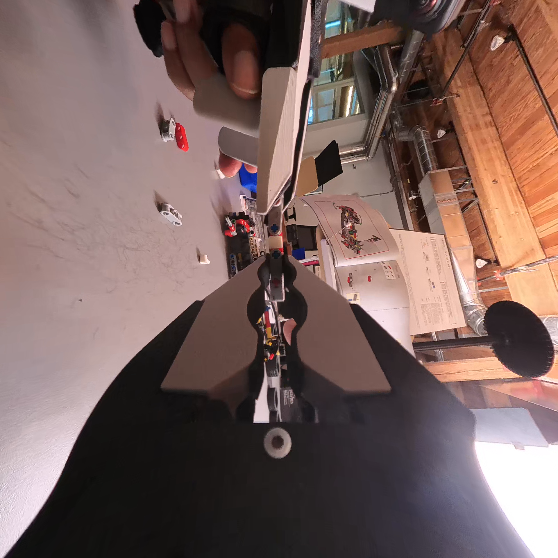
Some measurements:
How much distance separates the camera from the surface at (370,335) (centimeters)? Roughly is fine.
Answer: 8 cm
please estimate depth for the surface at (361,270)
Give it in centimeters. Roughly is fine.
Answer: 56 cm
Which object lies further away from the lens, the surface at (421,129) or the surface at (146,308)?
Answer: The surface at (421,129)
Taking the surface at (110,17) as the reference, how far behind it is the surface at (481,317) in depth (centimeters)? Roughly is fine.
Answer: 251 cm
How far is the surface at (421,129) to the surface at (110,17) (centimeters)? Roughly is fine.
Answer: 446 cm
